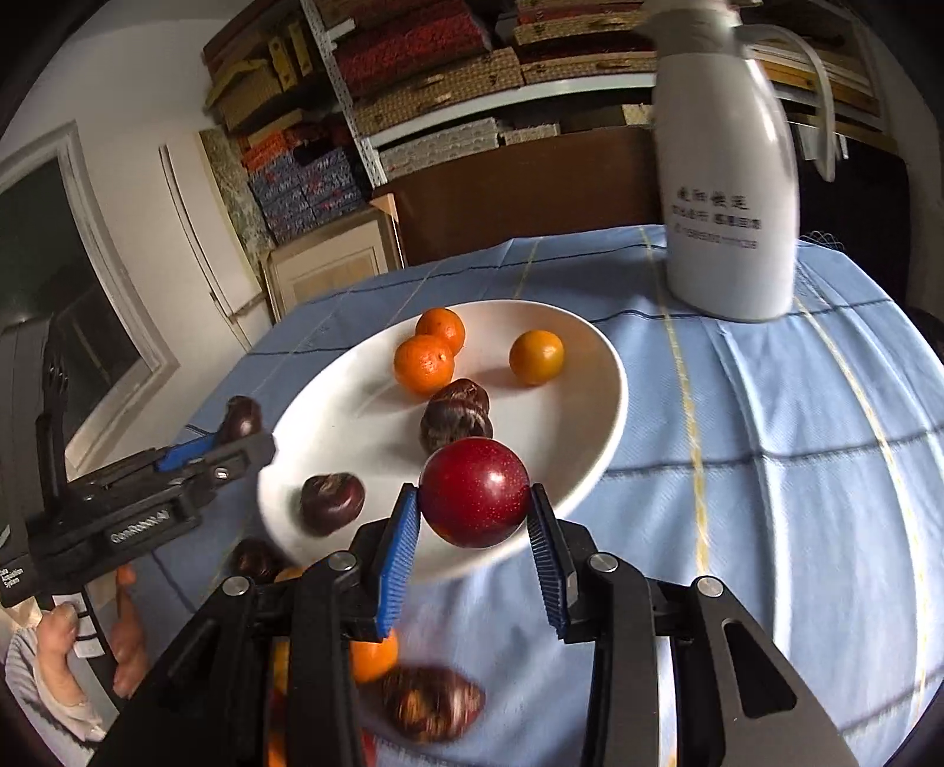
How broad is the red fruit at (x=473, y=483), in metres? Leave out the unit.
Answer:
0.037
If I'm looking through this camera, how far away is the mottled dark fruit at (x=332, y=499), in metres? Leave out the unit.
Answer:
0.197
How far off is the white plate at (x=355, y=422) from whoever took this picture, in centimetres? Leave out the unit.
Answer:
29.1
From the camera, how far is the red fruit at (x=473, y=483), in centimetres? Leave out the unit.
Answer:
11.0
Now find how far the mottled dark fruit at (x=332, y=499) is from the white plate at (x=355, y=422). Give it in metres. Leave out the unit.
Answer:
0.103
